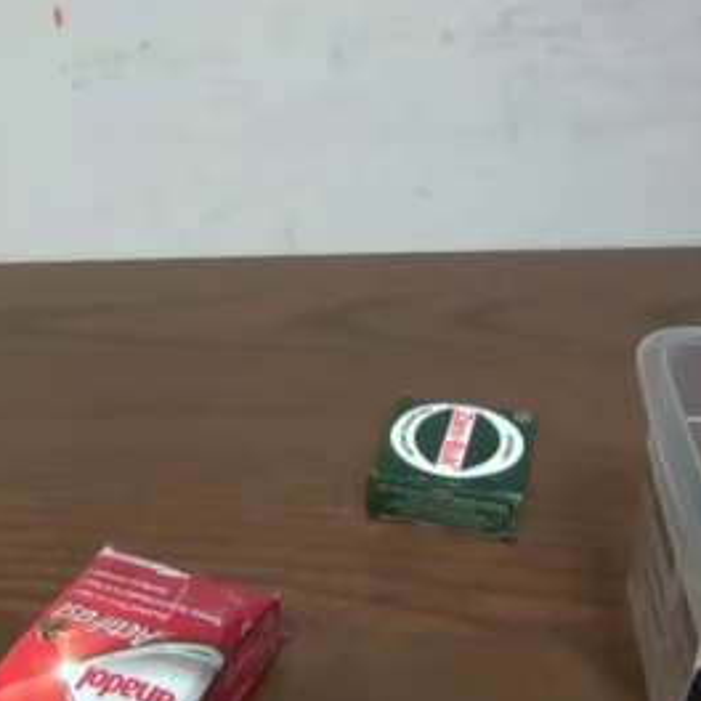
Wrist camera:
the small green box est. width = 2.4 inches
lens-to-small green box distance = 13.8 inches
